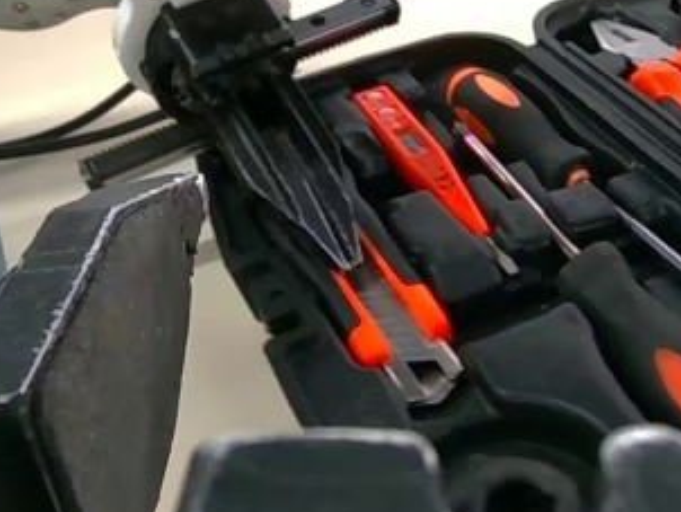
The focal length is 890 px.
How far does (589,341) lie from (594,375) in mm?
12

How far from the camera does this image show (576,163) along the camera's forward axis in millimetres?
299

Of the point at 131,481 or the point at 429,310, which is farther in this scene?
the point at 429,310

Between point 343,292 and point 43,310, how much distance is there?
0.655 feet

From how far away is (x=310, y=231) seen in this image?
27.2 cm

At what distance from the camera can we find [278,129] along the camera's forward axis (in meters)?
0.294

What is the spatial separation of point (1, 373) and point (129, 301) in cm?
1.8

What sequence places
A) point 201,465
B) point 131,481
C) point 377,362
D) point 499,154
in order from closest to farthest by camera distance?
point 201,465
point 131,481
point 377,362
point 499,154

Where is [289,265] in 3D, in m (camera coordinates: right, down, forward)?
(-0.015, 0.002, 0.275)

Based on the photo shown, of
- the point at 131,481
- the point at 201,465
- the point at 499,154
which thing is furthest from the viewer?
the point at 499,154

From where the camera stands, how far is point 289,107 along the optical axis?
0.956ft

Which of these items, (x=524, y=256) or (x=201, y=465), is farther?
(x=524, y=256)

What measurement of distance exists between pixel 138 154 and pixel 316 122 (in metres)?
0.109

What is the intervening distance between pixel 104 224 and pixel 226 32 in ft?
0.691

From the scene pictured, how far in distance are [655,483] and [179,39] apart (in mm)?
248

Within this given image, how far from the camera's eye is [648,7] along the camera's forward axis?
38.2 centimetres

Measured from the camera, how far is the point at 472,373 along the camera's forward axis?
0.793 feet

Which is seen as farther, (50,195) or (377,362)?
(50,195)

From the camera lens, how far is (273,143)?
290 mm

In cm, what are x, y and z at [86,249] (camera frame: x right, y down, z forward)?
(-2.0, -0.1, 7.5)

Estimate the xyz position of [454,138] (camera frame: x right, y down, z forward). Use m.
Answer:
(0.044, -0.045, 0.333)

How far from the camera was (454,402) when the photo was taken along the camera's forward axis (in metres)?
0.239

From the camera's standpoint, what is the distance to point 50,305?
6.9 cm
